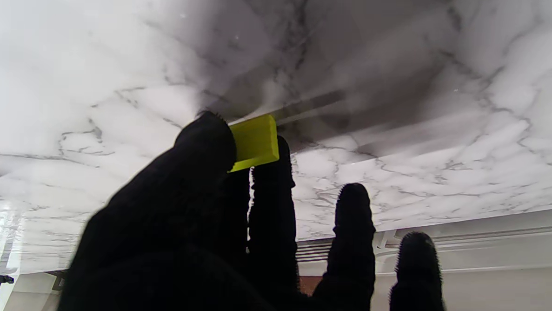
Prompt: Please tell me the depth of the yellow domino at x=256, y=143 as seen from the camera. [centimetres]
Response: 10.9

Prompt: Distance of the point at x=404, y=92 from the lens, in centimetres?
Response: 10.1

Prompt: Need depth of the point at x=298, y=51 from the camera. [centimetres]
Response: 7.9

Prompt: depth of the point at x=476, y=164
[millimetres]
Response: 179

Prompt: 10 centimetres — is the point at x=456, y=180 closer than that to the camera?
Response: No

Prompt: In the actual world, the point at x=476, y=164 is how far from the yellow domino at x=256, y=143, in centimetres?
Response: 16.5

